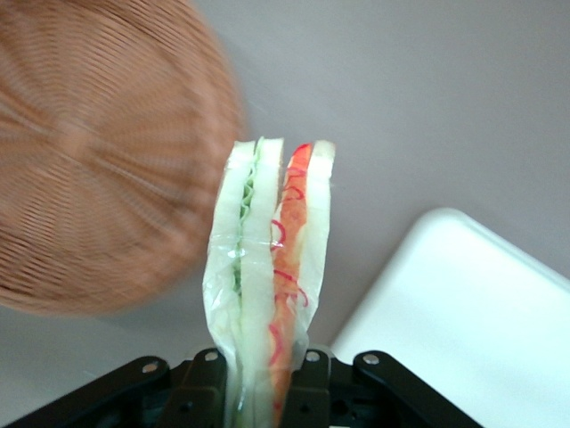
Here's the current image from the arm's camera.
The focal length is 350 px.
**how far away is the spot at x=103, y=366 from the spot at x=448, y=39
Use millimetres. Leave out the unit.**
461

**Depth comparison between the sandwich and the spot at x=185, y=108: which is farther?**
spot at x=185, y=108

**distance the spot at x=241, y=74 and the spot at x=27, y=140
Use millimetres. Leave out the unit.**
196

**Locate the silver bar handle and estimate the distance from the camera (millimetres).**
no silver bar handle in view

